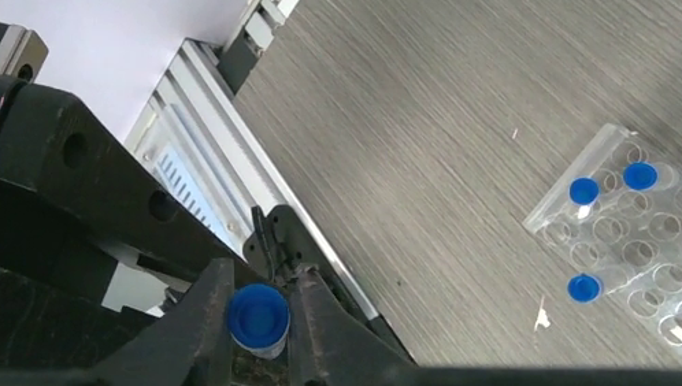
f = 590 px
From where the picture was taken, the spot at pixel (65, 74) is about 55 centimeters away.
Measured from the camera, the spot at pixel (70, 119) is 12 centimeters away.
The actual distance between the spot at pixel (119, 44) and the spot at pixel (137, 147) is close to 14 centimeters.
